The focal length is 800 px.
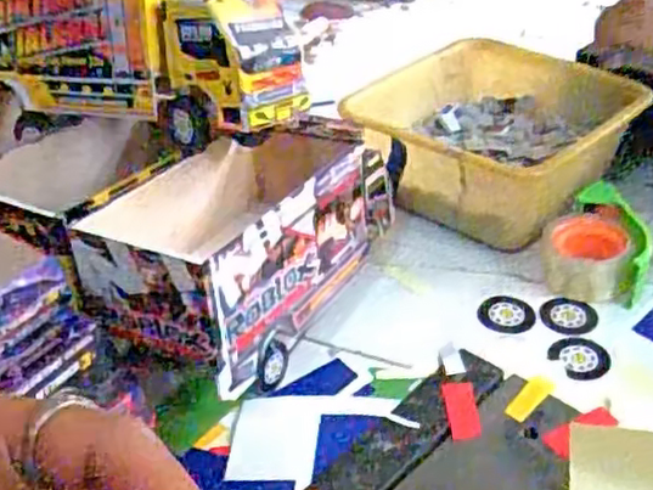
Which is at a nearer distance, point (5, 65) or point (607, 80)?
point (5, 65)

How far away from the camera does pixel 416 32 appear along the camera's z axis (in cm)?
128.2

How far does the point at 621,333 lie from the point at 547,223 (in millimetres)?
133

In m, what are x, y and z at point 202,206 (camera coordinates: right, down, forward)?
(-0.105, -0.033, 0.700)

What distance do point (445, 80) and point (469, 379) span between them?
55.7 cm

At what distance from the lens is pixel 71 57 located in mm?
682

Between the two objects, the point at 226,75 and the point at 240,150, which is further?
the point at 240,150

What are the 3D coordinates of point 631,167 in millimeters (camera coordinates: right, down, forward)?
(343, -88, 885)

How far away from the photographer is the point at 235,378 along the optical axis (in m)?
0.613

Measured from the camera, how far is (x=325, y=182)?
0.657 meters

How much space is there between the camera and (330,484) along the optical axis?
38.8 centimetres

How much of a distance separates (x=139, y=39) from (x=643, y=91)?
49.5cm

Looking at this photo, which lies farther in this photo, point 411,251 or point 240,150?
point 411,251

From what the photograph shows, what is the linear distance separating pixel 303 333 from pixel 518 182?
246mm

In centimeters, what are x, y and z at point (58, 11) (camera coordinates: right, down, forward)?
(-21.1, -18.5, 67.2)

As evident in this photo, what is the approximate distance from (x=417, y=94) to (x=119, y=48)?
370 millimetres

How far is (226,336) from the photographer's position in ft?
1.936

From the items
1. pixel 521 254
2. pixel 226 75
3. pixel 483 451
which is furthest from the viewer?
pixel 521 254

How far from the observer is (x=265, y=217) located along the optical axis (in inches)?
23.78

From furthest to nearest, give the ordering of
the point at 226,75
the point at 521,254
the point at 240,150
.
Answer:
1. the point at 521,254
2. the point at 240,150
3. the point at 226,75

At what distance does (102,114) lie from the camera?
0.695m

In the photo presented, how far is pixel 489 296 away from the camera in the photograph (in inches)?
30.35

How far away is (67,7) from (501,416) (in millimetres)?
478
